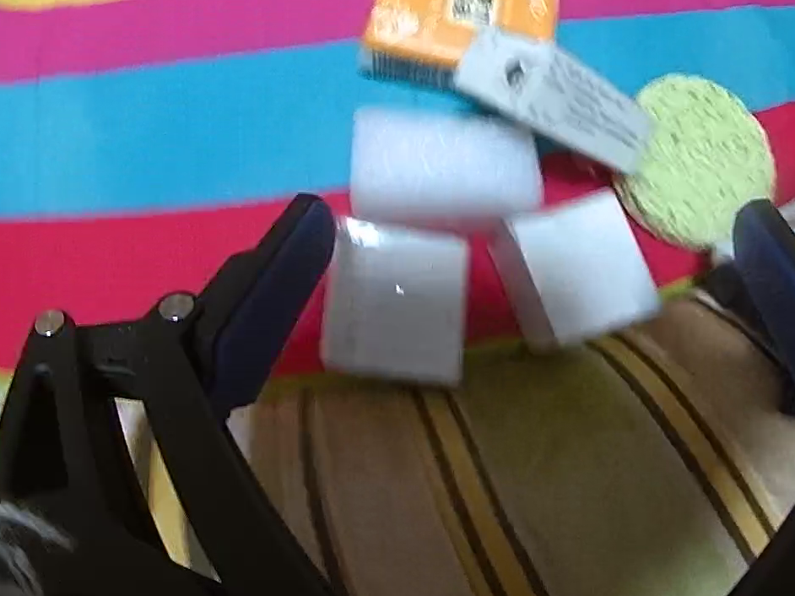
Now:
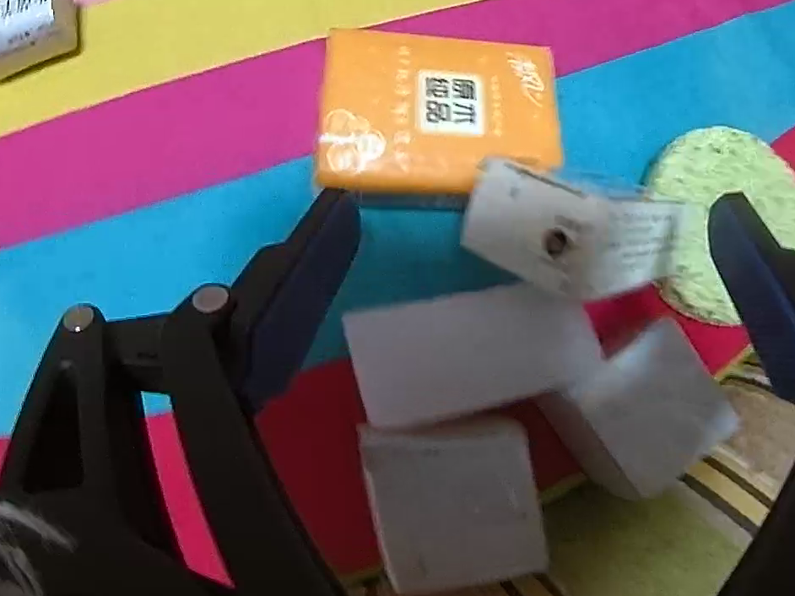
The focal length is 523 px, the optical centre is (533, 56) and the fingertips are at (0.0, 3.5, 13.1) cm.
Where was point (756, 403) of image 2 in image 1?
[693, 315]
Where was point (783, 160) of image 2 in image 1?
[757, 121]
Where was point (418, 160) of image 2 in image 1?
[440, 40]
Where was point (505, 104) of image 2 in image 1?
[513, 14]
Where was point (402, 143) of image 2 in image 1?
[430, 25]
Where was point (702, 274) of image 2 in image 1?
[659, 188]
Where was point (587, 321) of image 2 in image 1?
[536, 163]
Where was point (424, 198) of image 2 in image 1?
[439, 73]
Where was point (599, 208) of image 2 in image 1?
[550, 52]
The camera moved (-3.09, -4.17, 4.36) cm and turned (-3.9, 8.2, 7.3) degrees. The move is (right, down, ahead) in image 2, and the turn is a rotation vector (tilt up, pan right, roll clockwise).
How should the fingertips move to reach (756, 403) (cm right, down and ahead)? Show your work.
Match in image 1: (693, 315)
Lens distortion: too large to triangulate
Estimated depth ~ 13.5 cm
Right of the camera ~ 7.5 cm
Down from the camera ~ 11.7 cm
From the fingertips = (right, down, depth) - fingertips = (7.5, 11.7, 13.5) - (0.0, 3.5, 13.1) = (7.5, 8.2, 0.4) cm
Would closing now pinch that exact spot? no
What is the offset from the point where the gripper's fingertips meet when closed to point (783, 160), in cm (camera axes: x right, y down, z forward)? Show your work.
Match in image 1: (757, 121)
Lens distortion: large, but it mostly cancels out here
Corrected for the turn = (757, 121) rotated by (3.9, -8.2, -7.3) degrees = (676, 60)
Shift in x = 676 - 783 = -107 px
Pixels from centre = 676 - 533 = 143 px
Depth = (focal length * move right - pixels from centre * move ahead) / shift = (523 * (-3.09) - 143 * 4.36) / (-107) = (-1616.07 - 623.48) / (-107) = -2239.55 / (-107) = 20.9 cm
Right of the camera ~ 11.1 cm
Down from the camera ~ 4.6 cm
From the fingertips = (right, down, depth) - fingertips = (11.1, 4.6, 20.9) - (0.0, 3.5, 13.1) = (11.1, 1.1, 7.8) cm
Would closing now pinch that exact spot? no
